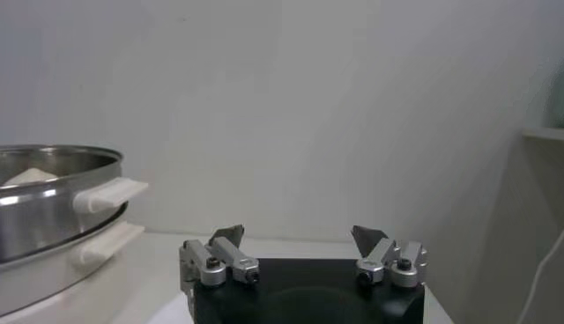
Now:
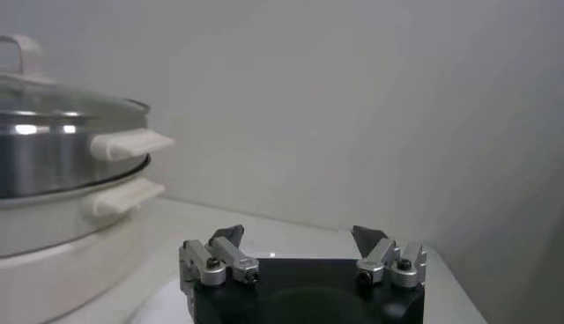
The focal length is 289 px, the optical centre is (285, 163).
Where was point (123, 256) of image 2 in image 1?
[112, 297]
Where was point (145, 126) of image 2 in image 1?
[120, 174]
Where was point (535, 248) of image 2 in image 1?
[483, 233]
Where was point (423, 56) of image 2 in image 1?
[366, 77]
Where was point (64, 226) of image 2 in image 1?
[54, 279]
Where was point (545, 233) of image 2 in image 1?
[489, 219]
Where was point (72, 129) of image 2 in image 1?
[53, 192]
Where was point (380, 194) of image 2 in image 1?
[345, 202]
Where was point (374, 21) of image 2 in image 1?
[320, 50]
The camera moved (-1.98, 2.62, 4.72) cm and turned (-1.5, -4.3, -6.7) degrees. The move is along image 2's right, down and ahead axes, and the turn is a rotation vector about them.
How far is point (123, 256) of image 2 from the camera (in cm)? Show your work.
Same point in image 1: (112, 297)
Lens distortion: small
With the camera's turn undone = (112, 297) rotated by (1.5, 4.3, 6.7) degrees = (129, 264)
Disparity in y = 264 - 256 = 8 px, too small to triangulate
Depth ~ 36.2 cm
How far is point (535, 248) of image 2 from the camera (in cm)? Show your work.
Same point in image 1: (483, 233)
Lens distortion: small
With the camera's turn undone = (483, 233) rotated by (1.5, 4.3, 6.7) degrees = (505, 254)
Disparity in x = 505 - 535 = -30 px
Pixels from centre = 505 - 285 = 220 px
Depth = (focal length * move right - pixels from centre * move ahead) / disparity = (289 * (-1.98) - 220 * 4.72) / (-30) = (-572.22 - 1038.4) / (-30) = -1610.62 / (-30) = 53.7 cm
